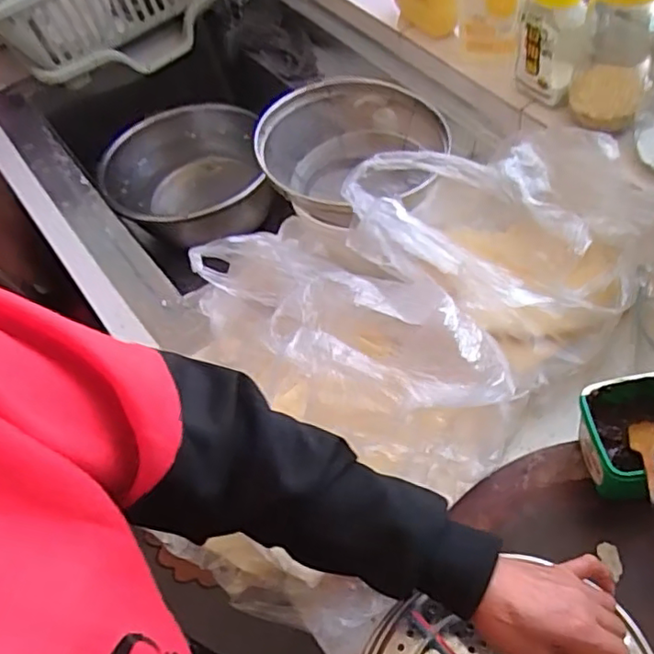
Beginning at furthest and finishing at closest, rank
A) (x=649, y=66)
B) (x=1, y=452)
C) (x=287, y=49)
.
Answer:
(x=287, y=49), (x=649, y=66), (x=1, y=452)

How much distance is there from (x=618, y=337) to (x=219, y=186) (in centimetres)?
87.6

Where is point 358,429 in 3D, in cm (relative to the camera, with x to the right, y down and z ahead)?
(2.5, 7.5, 42.4)

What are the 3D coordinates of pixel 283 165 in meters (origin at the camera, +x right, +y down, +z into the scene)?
(-0.040, -0.182, 0.743)

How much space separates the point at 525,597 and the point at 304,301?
31.7cm

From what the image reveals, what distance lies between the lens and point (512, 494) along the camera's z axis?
530mm

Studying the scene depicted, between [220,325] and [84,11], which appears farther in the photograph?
[84,11]

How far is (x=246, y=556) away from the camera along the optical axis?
574 mm

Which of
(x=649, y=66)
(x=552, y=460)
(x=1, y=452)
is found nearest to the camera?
(x=1, y=452)

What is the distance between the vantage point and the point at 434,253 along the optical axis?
56.4 cm

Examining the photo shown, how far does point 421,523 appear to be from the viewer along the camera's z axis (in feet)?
1.277

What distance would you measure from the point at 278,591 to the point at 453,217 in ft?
1.498

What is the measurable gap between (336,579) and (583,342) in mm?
348

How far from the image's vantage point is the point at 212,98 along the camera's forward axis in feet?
4.172

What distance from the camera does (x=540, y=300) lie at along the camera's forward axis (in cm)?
53.1

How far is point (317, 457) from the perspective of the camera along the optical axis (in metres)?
0.401

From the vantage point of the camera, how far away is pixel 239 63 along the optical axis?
1.215 metres

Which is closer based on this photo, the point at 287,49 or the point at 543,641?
the point at 543,641

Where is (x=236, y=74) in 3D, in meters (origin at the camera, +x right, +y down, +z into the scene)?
(-0.149, -0.460, 1.235)

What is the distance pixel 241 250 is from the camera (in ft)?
2.150

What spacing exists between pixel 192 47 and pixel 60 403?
1.082 m

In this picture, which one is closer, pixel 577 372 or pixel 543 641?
pixel 543 641

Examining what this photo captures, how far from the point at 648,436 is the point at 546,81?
0.475 metres
